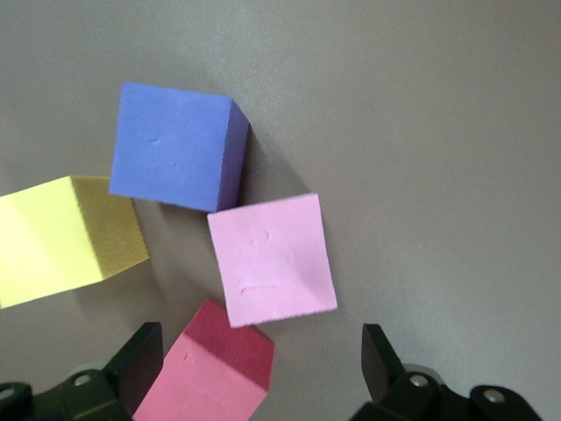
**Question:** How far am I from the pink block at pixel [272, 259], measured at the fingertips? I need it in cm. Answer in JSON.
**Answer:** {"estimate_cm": 4.2}

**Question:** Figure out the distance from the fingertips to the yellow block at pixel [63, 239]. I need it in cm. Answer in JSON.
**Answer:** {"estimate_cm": 12.0}

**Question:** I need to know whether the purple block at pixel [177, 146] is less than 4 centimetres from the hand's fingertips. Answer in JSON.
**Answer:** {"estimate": false}

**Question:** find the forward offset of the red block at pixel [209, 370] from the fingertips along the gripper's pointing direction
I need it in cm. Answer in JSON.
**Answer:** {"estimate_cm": 2.1}

